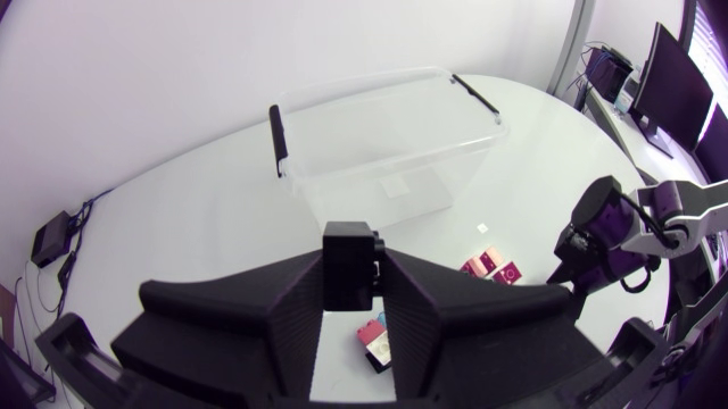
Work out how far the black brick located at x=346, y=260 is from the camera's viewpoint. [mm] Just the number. 98
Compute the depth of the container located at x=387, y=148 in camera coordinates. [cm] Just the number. 46.6
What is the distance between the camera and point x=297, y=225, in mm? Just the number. 408
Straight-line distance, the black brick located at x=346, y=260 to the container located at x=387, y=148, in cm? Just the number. 38.5
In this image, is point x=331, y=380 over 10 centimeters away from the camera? yes
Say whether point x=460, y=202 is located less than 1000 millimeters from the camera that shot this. yes
